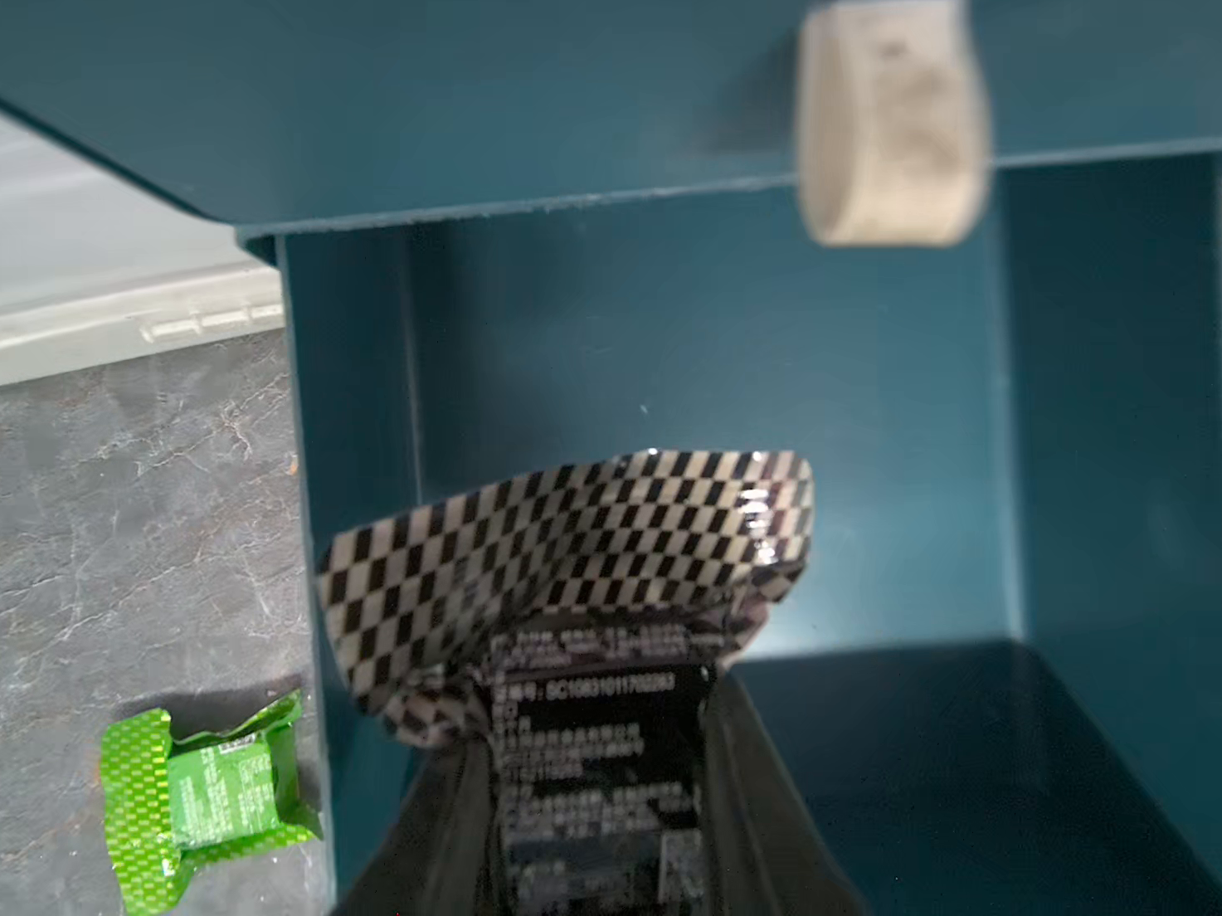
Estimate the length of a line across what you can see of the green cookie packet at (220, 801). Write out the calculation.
Real size ≈ 7.5 cm
Edge pixels: (105, 819), (298, 790)
Apparent size = √((298 − 105)² + (819 − 790)²) = 195 px
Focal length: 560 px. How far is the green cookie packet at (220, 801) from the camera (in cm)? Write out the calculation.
Distance from the camera = focal length × real size ÷ apparent size = 560 × 7.5 ÷ 195 = 21.5 cm
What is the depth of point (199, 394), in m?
0.246
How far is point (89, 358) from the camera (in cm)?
22.3
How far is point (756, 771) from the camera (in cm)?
7.2
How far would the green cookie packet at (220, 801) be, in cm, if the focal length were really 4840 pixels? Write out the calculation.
Distance from the camera = focal length × real size ÷ apparent size = 4840 × 7.5 ÷ 195 = 186.2 cm
